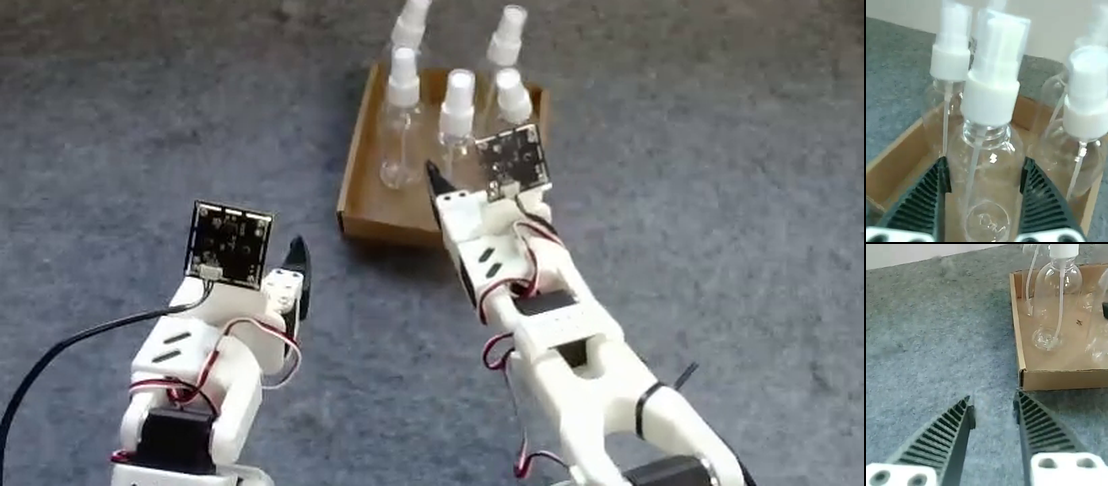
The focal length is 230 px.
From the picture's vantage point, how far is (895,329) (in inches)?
12.29

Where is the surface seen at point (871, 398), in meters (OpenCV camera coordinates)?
(-0.128, 0.038, 0.253)

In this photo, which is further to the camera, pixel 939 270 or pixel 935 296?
pixel 939 270

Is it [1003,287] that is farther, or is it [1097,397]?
[1003,287]

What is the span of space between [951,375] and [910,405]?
5.4cm

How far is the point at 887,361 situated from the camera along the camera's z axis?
28.1 centimetres

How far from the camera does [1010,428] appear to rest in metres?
0.219

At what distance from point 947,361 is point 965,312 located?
0.086m

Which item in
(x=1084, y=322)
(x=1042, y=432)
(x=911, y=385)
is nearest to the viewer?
(x=1042, y=432)

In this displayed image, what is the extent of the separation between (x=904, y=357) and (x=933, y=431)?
0.673 feet

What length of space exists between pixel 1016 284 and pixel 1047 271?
4.31 inches

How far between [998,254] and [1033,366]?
237 mm

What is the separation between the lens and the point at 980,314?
1.030 ft

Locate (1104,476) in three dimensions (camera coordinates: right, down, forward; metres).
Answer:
(0.036, 0.034, 0.070)

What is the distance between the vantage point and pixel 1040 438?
0.091 m

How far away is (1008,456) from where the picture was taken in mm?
205

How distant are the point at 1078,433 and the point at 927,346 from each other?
0.649ft

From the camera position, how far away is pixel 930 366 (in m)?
0.271

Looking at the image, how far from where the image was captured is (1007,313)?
310 mm

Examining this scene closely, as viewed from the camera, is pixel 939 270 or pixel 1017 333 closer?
pixel 1017 333

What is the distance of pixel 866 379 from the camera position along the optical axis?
0.883ft

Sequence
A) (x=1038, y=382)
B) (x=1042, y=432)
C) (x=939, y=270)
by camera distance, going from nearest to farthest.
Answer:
(x=1042, y=432) → (x=1038, y=382) → (x=939, y=270)

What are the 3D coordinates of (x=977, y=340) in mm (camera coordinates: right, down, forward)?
(-12, -32, 288)
